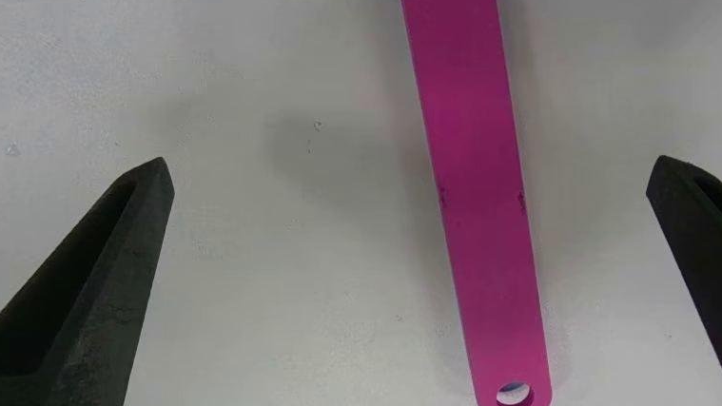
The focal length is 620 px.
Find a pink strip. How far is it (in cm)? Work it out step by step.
Location: (472, 160)
Edges: (432, 166), (519, 151)
Size in the image = √((519 - 432)² + (166 - 151)²) = 88 px
Actual size ≈ 2.0 cm
Distance = focal length · actual size / size in the image = 620 · 2.0 / 88 = 14.1 cm
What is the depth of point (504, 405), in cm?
16.4
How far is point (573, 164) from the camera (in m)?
0.153
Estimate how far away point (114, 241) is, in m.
0.095
